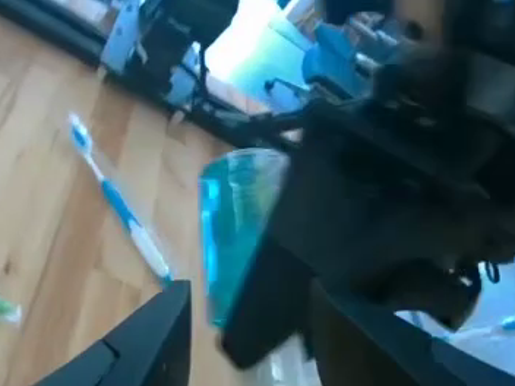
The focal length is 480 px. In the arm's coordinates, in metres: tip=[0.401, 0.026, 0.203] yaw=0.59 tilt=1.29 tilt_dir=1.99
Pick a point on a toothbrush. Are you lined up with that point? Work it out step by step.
Toothbrush: pixel (142, 240)
Going straight down, the gripper lands: below the picture
Gap right in the picture: about 0.043 m
Gap up in the picture: about 0.233 m
Picture right, in the arm's axes = (cos(yaw), sin(yaw)) = (cos(0.59), sin(0.59)) = (0.831, 0.556)
Picture up, in the arm's axes = (-sin(yaw), cos(yaw)) = (-0.556, 0.831)
Move = gap right * picture right + gap up * picture up = 0.043 * (0.831, 0.556) + 0.233 * (-0.556, 0.831) = (-0.094, 0.218) m
Goal = tip + move = (0.401, 0.026) + (-0.094, 0.218) = (0.307, 0.244) m
Length of the move = sqrt((-0.094)^2 + 0.218^2) = 0.237 m
Lined up (within 0.02 m)? 0.237 >= 0.02, so no
